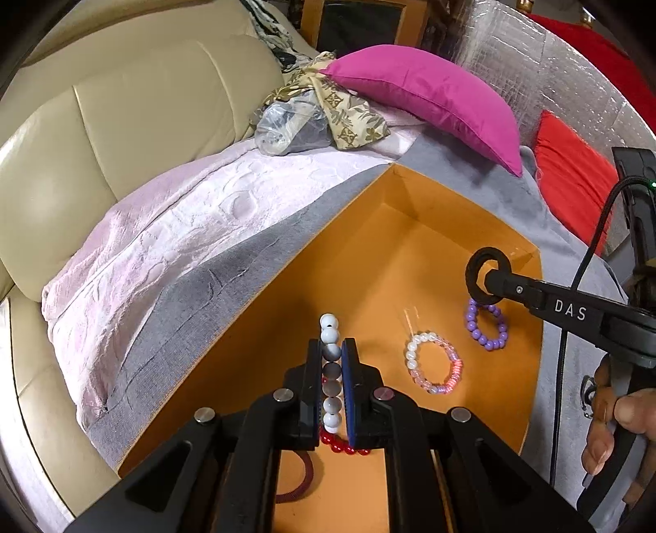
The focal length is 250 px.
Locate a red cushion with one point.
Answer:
(574, 172)

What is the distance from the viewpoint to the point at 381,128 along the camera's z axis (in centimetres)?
40.3

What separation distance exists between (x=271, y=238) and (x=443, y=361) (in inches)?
7.81

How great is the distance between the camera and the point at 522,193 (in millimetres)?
377

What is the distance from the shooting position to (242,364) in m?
0.16

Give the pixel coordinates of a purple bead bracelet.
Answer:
(486, 324)

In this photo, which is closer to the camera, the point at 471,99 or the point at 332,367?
the point at 332,367

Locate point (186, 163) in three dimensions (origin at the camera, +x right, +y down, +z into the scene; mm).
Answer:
(-220, -183, 317)

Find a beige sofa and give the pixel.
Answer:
(123,115)

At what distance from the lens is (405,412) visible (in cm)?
6.5

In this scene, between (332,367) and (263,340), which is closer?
(332,367)

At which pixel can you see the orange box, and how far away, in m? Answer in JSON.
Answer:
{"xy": [431, 193], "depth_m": 0.255}

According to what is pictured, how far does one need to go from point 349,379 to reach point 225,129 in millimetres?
448

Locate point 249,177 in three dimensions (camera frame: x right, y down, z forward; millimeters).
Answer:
(-109, -145, 319)

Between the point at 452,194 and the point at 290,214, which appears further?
the point at 290,214

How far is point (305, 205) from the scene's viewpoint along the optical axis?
29.3 cm

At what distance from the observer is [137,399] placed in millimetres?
149

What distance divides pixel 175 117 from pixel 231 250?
0.877 ft

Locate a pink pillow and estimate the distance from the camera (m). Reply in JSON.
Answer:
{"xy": [422, 94], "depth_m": 0.305}

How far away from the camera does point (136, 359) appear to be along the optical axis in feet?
0.55

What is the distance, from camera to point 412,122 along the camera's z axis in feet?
1.34

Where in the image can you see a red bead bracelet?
(345, 447)

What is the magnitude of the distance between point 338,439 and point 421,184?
0.26 m
